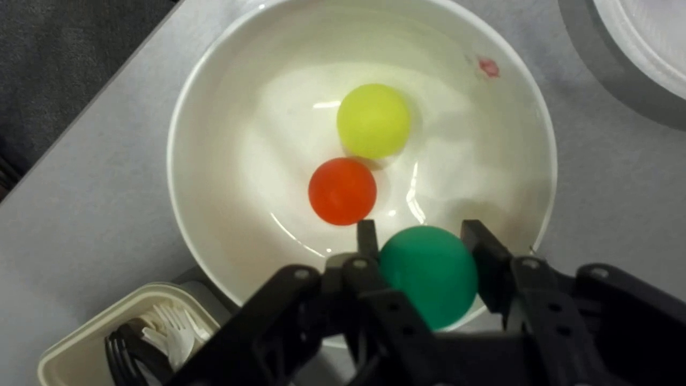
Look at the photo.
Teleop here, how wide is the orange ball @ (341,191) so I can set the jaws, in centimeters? Best guess: 4.0 centimeters.
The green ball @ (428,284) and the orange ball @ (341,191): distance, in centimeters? Roughly 9.0 centimeters.
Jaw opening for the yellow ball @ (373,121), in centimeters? Somewhere near 4.1 centimeters.
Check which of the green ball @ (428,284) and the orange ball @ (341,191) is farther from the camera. The orange ball is the more distant one.
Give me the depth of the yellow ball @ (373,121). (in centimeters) 20.7 centimeters from the camera.
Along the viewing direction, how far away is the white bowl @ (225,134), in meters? The camera is 0.209 meters from the white bowl @ (225,134).
